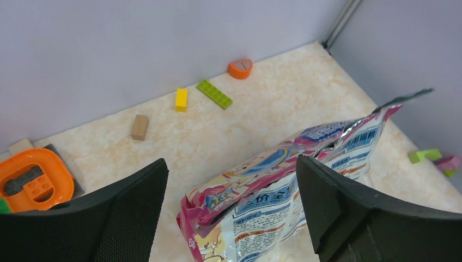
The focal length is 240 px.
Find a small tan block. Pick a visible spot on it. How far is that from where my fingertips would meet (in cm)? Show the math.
Where the fingertips would meet: at (234, 161), depth ≈ 14.9 cm
Small tan block: at (141, 120), depth ≈ 51.1 cm
Forward = object depth − fingertip depth = 51.1 − 14.9 = 36.2 cm
Right of the fingertips ≈ -20.2 cm
Down from the fingertips ≈ -4.3 cm
Total distance = √(forward² + right² + down²) = √(36.2² + (-20.2)² + (-4.3)²) = 41.7 cm
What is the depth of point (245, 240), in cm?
29.1
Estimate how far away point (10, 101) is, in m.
0.38
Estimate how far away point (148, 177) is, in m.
0.11
